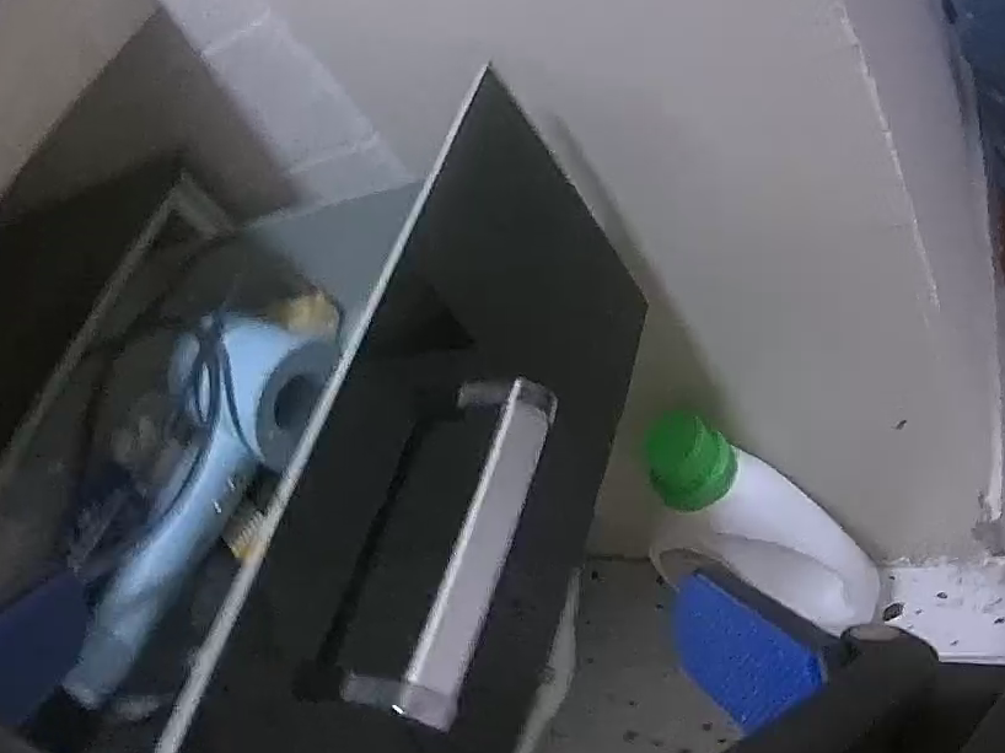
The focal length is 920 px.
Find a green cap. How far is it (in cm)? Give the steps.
Pixel: (692, 462)
Endpoints: (651, 484), (722, 435)
Size in the image = √((722 - 651)² + (484 - 435)²) = 86 px
Actual size ≈ 5.9 cm
Depth = focal length × actual size / size in the image = 920 × 5.9 / 86 = 63.1 cm
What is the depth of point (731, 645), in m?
0.10
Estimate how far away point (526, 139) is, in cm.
43.5
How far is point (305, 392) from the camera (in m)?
0.51
